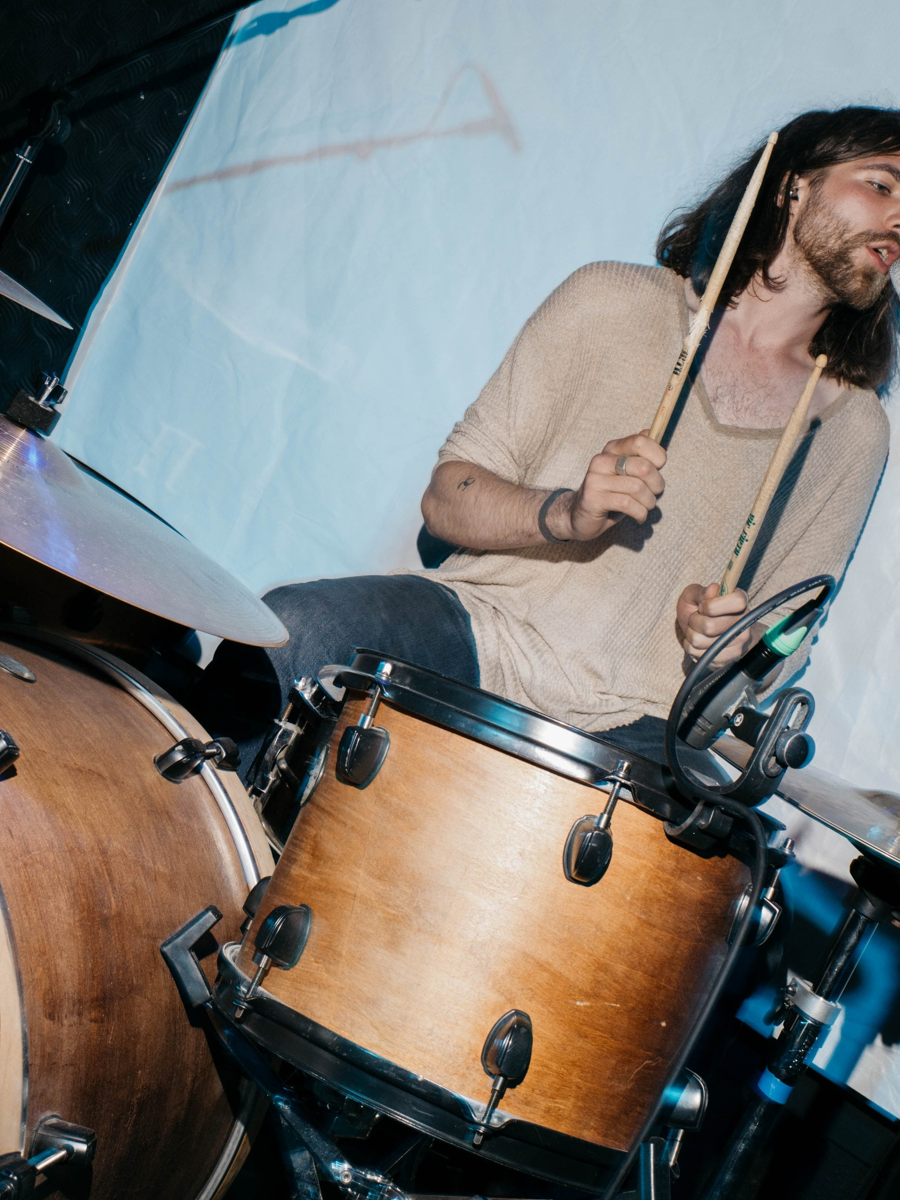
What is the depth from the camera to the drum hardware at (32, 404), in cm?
110.0
